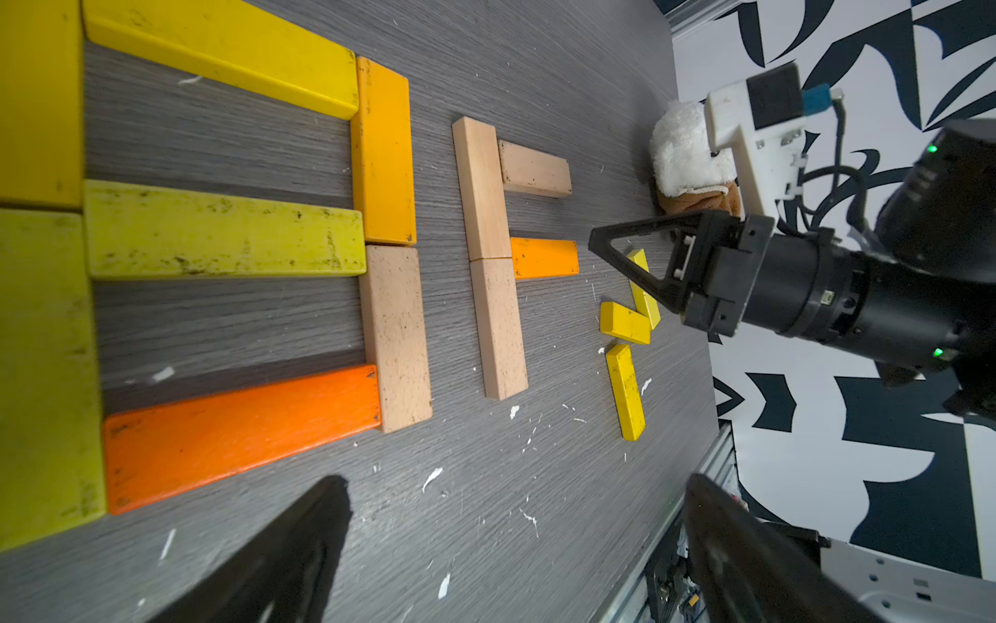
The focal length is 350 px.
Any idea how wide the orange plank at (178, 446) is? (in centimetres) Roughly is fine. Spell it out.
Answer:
Three centimetres
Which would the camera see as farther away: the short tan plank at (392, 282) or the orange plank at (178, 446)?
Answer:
The short tan plank
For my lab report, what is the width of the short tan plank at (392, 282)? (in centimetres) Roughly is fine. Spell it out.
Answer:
Three centimetres
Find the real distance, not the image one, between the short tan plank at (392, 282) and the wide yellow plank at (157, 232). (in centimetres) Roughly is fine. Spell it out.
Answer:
Nine centimetres
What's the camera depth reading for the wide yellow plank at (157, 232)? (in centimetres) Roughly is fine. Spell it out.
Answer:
Twelve centimetres
